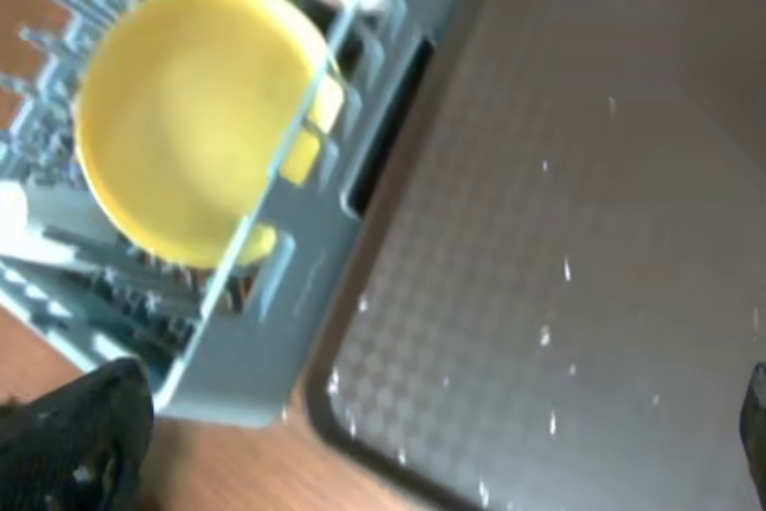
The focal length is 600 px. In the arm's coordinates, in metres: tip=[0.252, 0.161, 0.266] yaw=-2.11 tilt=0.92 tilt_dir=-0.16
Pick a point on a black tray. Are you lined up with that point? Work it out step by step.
Black tray: at (652, 128)
Going straight down, the gripper lands at: (664, 439)
Error right in the image ≈ 0.017 m
Error up in the image ≈ 0.182 m
Image right, in the arm's axes = (cos(yaw), sin(yaw)) = (cos(-2.11), sin(-2.11)) = (-0.513, -0.858)
Image up, in the arm's axes = (-sin(yaw), cos(yaw)) = (0.858, -0.513)
Move = error right × image right + error up × image up = 0.017 × (-0.513, -0.858) + 0.182 × (0.858, -0.513) = (0.147, -0.108) m
Target = tip + move = (0.252, 0.161) + (0.147, -0.108) = (0.399, 0.053) m
Length of the move = √(0.147² + (-0.108)²) = 0.182 m
Lined up (within 0.02 m)? 0.182 ≥ 0.02, so no
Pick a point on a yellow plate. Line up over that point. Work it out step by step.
Yellow plate: at (208, 60)
Going straight down, the gripper lands at: (664, 439)
Error right in the image ≈ -0.235 m
Error up in the image ≈ 0.227 m
Image right, in the arm's axes = (cos(yaw), sin(yaw)) = (cos(-2.11), sin(-2.11)) = (-0.513, -0.858)
Image up, in the arm's axes = (-sin(yaw), cos(yaw)) = (0.858, -0.513)
Move = error right × image right + error up × image up = -0.235 × (-0.513, -0.858) + 0.227 × (0.858, -0.513) = (0.315, 0.085) m
Target = tip + move = (0.252, 0.161) + (0.315, 0.085) = (0.567, 0.246) m
Length of the move = √(0.315² + 0.085²) = 0.326 m
Lined up to begin with (within 0.02 m)? 0.326 ≥ 0.02, so no
